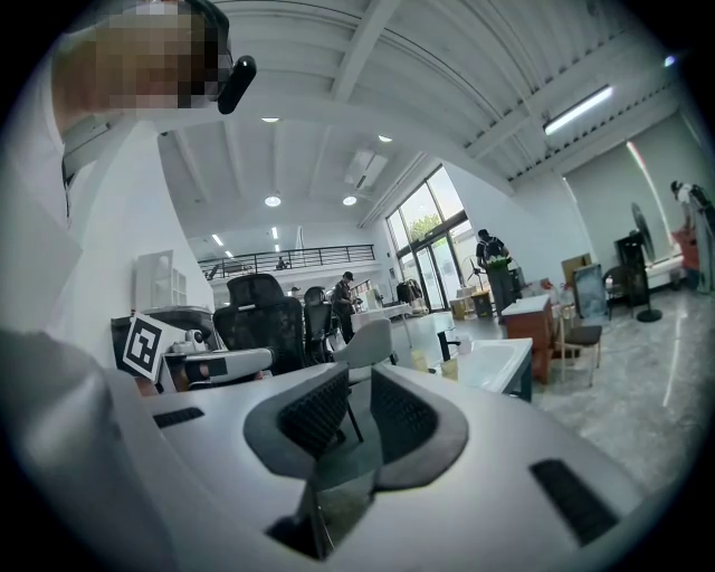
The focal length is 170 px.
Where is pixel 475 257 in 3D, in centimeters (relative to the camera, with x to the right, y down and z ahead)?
(293.3, -62.3, 376.8)

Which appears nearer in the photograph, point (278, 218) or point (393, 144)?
point (393, 144)

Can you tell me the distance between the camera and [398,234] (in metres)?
6.48

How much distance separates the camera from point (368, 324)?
0.94 m

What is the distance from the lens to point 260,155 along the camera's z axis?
13.983ft

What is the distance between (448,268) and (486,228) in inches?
66.04

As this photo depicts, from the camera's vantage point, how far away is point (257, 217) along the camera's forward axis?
229.67 inches

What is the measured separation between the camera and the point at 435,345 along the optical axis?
2457 mm

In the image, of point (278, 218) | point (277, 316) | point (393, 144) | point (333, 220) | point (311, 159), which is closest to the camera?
point (277, 316)

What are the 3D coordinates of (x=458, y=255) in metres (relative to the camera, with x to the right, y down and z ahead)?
(2.798, -0.758, 4.341)

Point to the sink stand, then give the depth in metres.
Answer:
(494, 363), 0.614 metres

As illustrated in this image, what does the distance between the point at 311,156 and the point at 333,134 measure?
1.12 m

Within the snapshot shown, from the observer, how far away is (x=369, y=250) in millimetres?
7459

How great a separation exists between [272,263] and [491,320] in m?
6.96

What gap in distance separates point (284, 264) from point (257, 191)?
3.09 metres

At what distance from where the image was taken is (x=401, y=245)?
6.42 meters

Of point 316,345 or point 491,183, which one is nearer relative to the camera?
point 316,345

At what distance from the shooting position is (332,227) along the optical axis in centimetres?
701.1
